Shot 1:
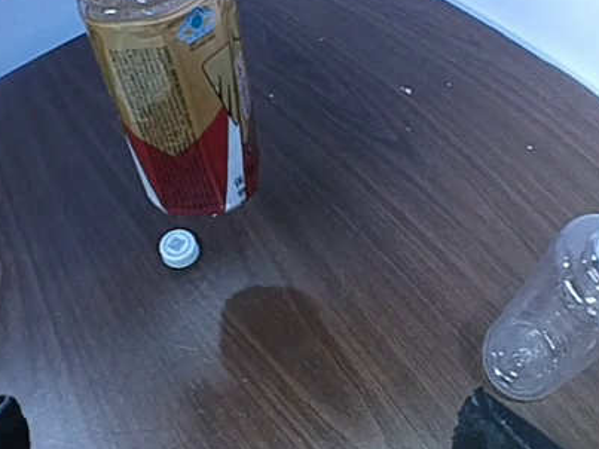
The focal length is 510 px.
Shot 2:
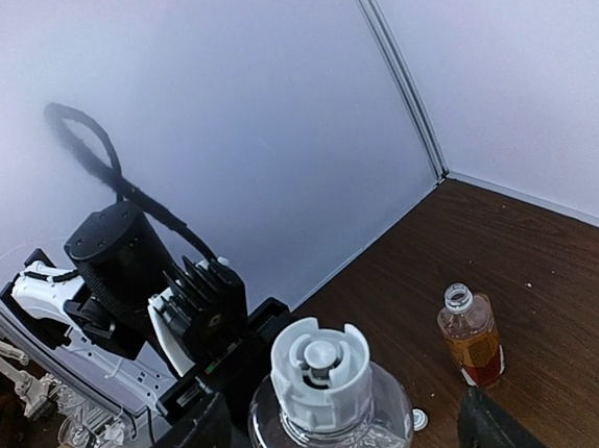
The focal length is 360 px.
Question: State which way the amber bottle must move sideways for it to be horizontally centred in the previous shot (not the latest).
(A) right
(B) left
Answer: (A)

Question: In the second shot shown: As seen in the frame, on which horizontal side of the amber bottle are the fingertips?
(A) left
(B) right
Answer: (A)

